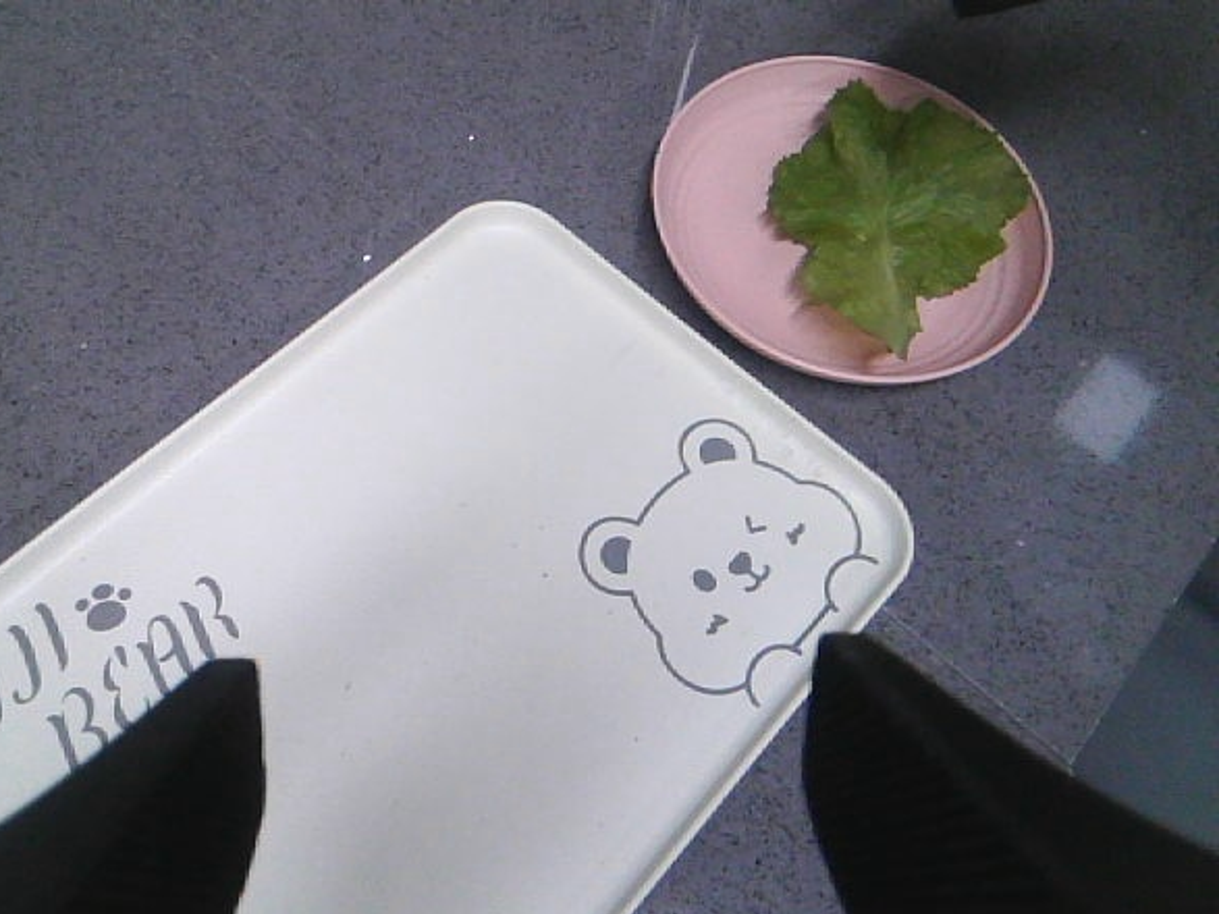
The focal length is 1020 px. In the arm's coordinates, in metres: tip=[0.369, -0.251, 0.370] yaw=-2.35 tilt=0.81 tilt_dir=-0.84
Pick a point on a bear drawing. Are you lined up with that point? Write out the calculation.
Bear drawing: pixel (732, 555)
Going straight down, the gripper lands at: (456, 860)
Error right in the image ≈ 0.115 m
Error up in the image ≈ 0.124 m
Image right, in the arm's axes = (cos(yaw), sin(yaw)) = (cos(-2.35), sin(-2.35)) = (-0.703, -0.711)
Image up, in the arm's axes = (-sin(yaw), cos(yaw)) = (0.711, -0.703)
Move = error right × image right + error up × image up = 0.115 × (-0.703, -0.711) + 0.124 × (0.711, -0.703) = (0.007, -0.169) m
Target = tip + move = (0.369, -0.251) + (0.007, -0.169) = (0.376, -0.420) m
Length of the move = √(0.007² + (-0.169)²) = 0.169 m
Lined up (within 0.02 m)? 0.169 ≥ 0.02, so no
